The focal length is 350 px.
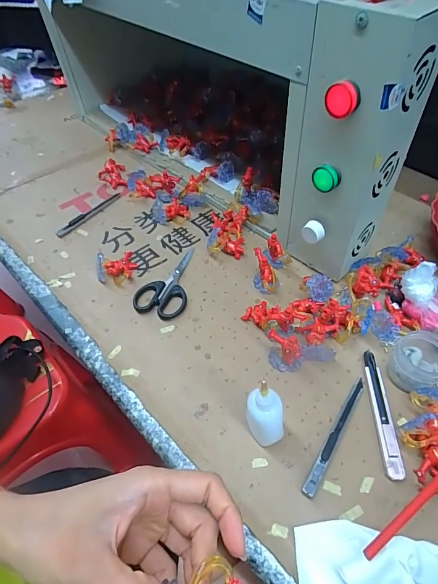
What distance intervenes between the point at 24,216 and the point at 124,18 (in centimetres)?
32.5

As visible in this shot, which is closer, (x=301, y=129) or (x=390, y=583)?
(x=390, y=583)

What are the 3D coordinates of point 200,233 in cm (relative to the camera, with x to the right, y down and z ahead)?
(-2.6, -8.8, 54.1)

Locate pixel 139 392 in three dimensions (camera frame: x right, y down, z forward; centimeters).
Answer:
(-8.5, 11.0, 38.0)

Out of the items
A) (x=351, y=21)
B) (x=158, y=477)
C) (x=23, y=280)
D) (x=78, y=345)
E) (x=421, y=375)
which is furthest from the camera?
(x=23, y=280)

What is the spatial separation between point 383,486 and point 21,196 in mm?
685

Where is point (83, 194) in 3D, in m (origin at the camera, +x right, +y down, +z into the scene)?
(-0.228, -0.163, 0.619)

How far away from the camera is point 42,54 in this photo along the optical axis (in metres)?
1.115

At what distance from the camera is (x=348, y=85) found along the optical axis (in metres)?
0.294

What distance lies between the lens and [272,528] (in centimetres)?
28.3

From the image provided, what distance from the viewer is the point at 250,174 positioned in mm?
530

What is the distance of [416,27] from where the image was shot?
0.250 m

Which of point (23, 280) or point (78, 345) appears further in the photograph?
point (23, 280)

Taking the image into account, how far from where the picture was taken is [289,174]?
1.396ft

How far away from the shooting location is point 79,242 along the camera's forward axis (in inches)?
21.53

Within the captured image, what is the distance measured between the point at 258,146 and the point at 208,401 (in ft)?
1.441

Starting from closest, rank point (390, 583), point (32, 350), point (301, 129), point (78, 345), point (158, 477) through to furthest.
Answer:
point (158, 477)
point (390, 583)
point (301, 129)
point (78, 345)
point (32, 350)

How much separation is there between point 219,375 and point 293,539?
0.165 m

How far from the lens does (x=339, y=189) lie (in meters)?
0.382

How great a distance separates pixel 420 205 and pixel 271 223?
0.829 ft

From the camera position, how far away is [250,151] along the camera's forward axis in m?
0.605

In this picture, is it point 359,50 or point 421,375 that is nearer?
point 359,50

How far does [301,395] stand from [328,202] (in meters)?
0.220
